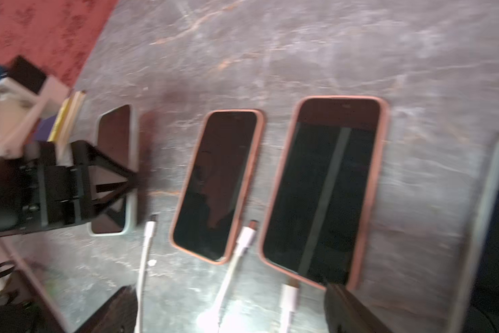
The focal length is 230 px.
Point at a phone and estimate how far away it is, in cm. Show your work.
Location: (205, 223)
Endpoints: (197, 256), (238, 109)
Span in pixels = sqrt((238 - 197)**2 + (256 - 109)**2) = 153 px
Real span ~ 15.3 cm
Distance = focal length * real span / span in pixels = 230 * 15.3 / 153 = 23.0 cm
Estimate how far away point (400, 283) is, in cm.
15.4
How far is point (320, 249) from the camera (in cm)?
17.7
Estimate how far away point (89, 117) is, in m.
0.432
